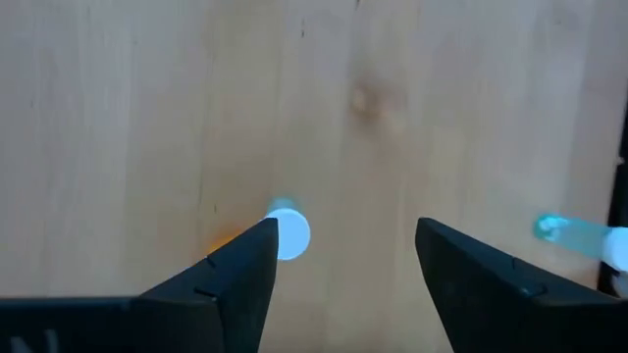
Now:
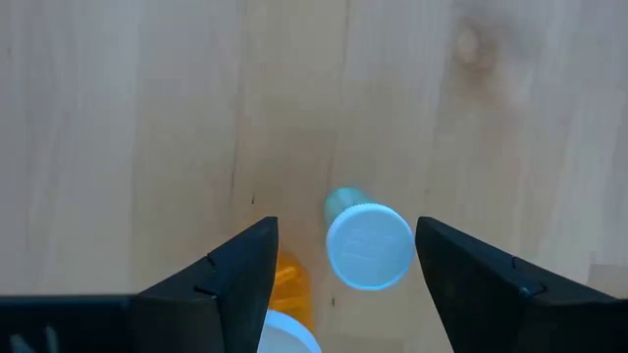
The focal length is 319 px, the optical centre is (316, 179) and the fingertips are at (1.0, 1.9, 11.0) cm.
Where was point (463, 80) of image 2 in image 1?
[358, 122]
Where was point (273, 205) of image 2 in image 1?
[229, 213]
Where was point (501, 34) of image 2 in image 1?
[383, 92]
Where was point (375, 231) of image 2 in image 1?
[285, 224]
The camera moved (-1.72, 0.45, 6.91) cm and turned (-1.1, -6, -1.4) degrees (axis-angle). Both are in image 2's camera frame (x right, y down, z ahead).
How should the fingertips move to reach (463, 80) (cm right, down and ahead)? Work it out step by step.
In image 1: (358, 122)
Lens distortion: small
Without the rotation = (358, 122) rotated by (1.1, 6, 1.4) degrees = (394, 116)
Parallax in x = 394 - 463 = -69 px
Pixels from centre = 394 - 316 = 78 px
Depth = (focal length * move right - pixels from centre * move ahead) / parallax = (319 * (-1.72) - 78 * 6.91) / (-69) = (-548.68 - 538.98) / (-69) = -1087.66 / (-69) = 15.8 cm
Right of the camera = (x - centre x) * depth / focal length = (463 - 316) * 15.8 / 319 = 7.3 cm
Down from the camera = (y - centre y) * depth / focal length = (80 - 179) * 15.8 / 319 = -4.9 cm
From the fingertips = (right, down, depth) - fingertips = (7.3, -4.9, 15.8) - (1.0, 1.9, 11.0) = (6.3, -6.8, 4.8) cm
Would closing now pinch that exact spot? no
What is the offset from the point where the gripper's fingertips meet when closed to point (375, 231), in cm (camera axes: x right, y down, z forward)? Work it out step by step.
In image 1: (285, 224)
Lens distortion: small
Without the rotation = (285, 224) rotated by (1.1, 6, 1.4) degrees = (318, 217)
Parallax in x = 318 - 375 = -57 px
Pixels from centre = 318 - 316 = 2 px
Depth = (focal length * move right - pixels from centre * move ahead) / parallax = (319 * (-1.72) - 2 * 6.91) / (-57) = (-548.68 - 13.82) / (-57) = -562.5 / (-57) = 9.9 cm
Right of the camera = (x - centre x) * depth / focal length = (375 - 316) * 9.9 / 319 = 1.8 cm
Down from the camera = (y - centre y) * depth / focal length = (231 - 179) * 9.9 / 319 = 1.6 cm
From the fingertips = (right, down, depth) - fingertips = (1.8, 1.6, 9.9) - (1.0, 1.9, 11.0) = (0.8, -0.3, -1.1) cm
Would closing now pinch that exact spot? yes
